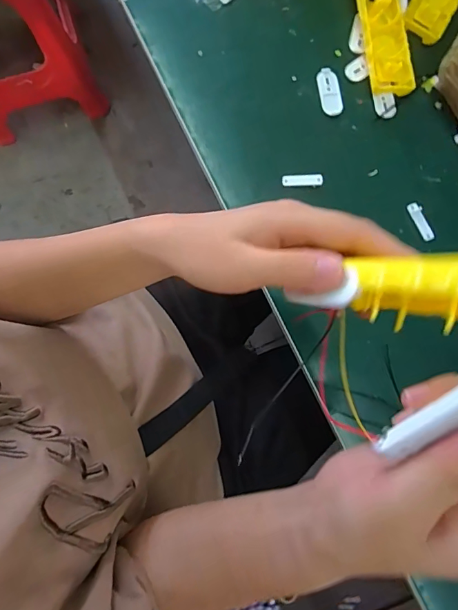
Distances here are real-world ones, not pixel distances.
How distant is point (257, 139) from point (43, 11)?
2.968 feet

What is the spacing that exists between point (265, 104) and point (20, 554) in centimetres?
41.4

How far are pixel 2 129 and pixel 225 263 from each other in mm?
1225

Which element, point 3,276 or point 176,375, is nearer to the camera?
point 3,276

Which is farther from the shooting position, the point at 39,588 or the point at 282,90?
the point at 282,90

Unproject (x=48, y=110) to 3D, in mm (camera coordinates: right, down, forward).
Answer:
(-509, -553, 1185)

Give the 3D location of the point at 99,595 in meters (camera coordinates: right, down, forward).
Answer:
(-0.078, 0.176, 0.259)

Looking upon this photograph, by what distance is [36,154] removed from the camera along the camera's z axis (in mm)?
1267

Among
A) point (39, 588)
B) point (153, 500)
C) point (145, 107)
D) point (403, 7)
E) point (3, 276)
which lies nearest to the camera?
point (39, 588)

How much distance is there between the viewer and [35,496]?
23.9cm

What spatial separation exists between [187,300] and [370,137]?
0.26m

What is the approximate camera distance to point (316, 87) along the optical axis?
418 millimetres

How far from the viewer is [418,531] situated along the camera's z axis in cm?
15.9

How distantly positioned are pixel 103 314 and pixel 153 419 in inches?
4.68

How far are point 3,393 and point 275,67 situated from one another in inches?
15.20

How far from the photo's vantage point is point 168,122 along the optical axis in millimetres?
1324

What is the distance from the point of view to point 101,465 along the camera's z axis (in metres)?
0.31

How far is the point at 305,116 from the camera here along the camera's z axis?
41.7 centimetres

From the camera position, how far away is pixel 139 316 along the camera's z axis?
0.43 m

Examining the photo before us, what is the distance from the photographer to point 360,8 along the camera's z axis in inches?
16.14

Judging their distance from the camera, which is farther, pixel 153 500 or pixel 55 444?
pixel 153 500

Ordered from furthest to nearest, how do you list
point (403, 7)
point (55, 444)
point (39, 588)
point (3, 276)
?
point (403, 7) > point (3, 276) > point (55, 444) > point (39, 588)

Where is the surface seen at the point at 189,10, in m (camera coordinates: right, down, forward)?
(-0.042, -0.312, 0.438)
